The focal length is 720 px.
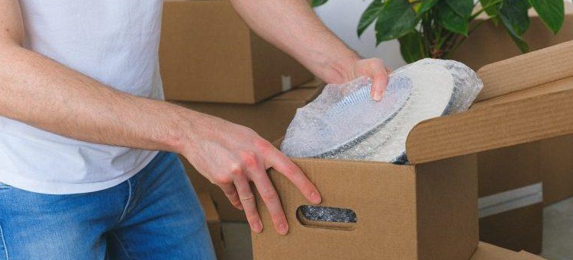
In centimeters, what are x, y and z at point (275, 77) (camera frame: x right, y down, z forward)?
(-4, -17, 236)

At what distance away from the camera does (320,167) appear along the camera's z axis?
79 cm

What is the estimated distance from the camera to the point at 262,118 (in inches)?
95.1

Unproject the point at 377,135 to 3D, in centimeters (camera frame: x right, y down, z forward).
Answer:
(11, 1, 83)

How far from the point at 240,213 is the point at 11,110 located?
5.87 feet

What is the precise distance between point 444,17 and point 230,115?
0.85 m

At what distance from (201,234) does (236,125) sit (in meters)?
0.44

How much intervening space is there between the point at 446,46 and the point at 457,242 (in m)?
1.32

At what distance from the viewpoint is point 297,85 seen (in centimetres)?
253

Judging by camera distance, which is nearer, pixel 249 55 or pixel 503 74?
pixel 503 74

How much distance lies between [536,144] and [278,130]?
0.82 m

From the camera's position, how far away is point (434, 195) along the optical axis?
2.61ft

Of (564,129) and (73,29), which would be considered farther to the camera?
(73,29)

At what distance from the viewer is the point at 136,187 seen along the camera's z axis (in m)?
1.14

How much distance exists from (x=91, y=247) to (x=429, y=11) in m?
1.27

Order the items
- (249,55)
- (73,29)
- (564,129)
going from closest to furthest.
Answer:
(564,129)
(73,29)
(249,55)

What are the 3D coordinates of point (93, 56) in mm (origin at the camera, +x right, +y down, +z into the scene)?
(-282, -107, 1050)

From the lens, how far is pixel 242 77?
2260 millimetres

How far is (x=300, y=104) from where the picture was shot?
2.36 m

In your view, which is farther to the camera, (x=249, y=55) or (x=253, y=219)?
(x=249, y=55)

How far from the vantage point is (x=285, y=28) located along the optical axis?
1.21 m

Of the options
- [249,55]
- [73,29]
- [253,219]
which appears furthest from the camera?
[249,55]

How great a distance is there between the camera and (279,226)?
2.69 ft
